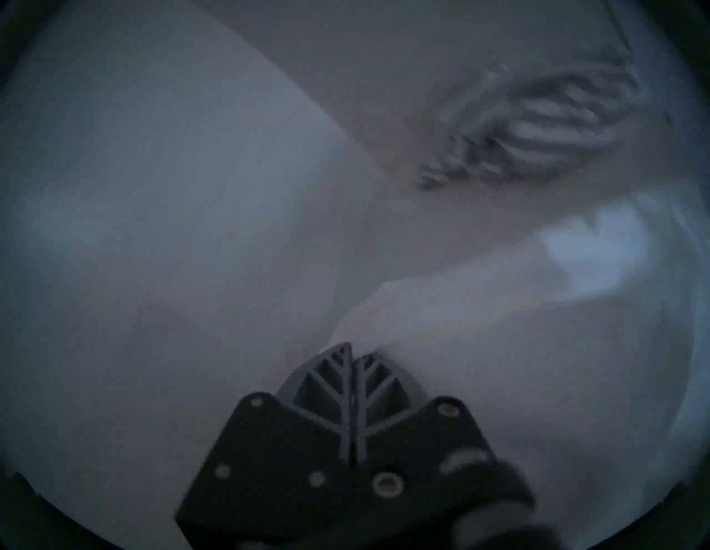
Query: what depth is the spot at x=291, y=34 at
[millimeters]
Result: 402
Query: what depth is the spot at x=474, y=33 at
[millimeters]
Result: 321
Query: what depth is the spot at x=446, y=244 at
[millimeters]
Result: 365
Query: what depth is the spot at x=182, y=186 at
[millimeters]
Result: 355
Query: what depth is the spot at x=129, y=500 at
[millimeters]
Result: 249
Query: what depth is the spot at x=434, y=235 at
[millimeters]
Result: 394
